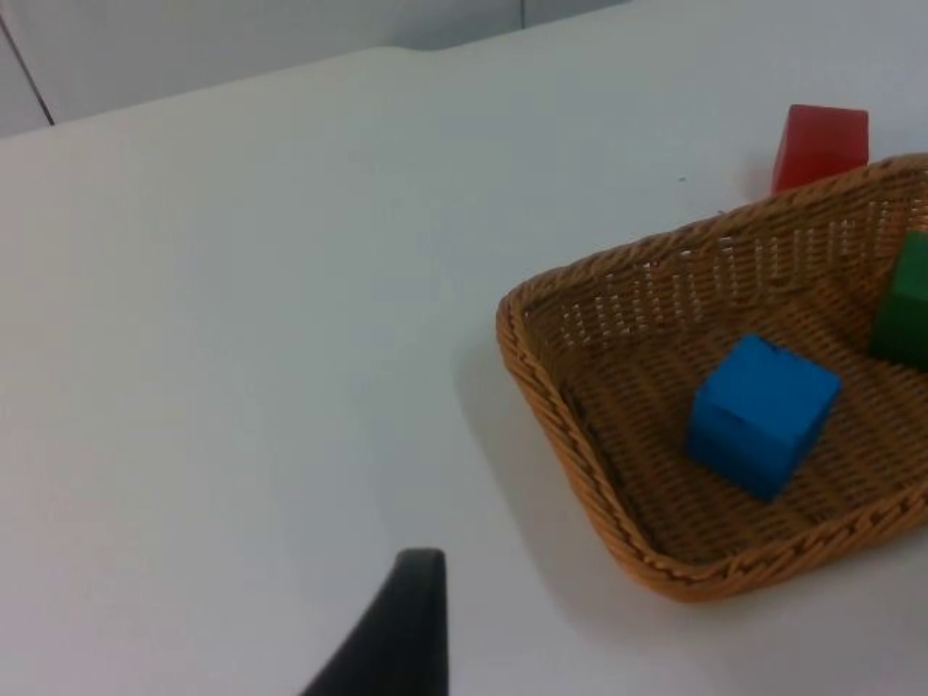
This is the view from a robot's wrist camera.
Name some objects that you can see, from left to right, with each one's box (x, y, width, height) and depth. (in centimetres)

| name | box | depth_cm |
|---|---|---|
| brown wicker basket | [497, 155, 431, 447] | 49.9 |
| blue cube | [686, 335, 155, 167] | 41.2 |
| red cube | [773, 104, 96, 89] | 55.3 |

